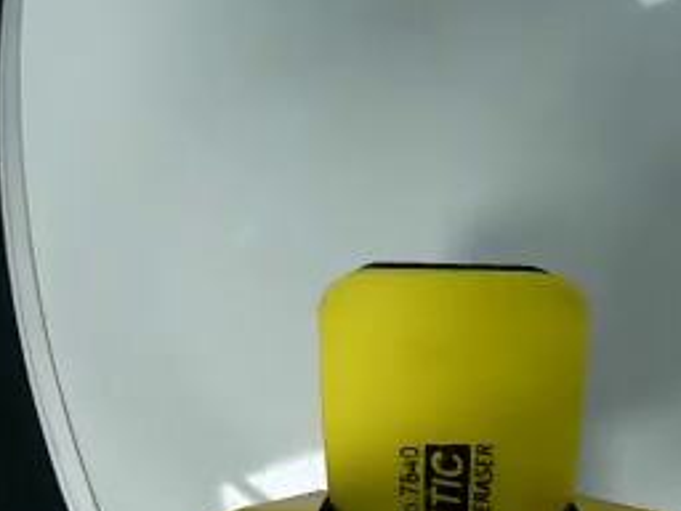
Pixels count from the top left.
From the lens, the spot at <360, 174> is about 20.2 cm away.
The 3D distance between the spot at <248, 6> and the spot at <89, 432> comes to 19.2 cm.
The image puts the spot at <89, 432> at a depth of 20.8 cm.
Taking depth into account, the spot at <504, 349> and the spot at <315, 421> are 11.0 cm apart.
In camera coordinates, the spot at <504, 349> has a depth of 9.2 cm.
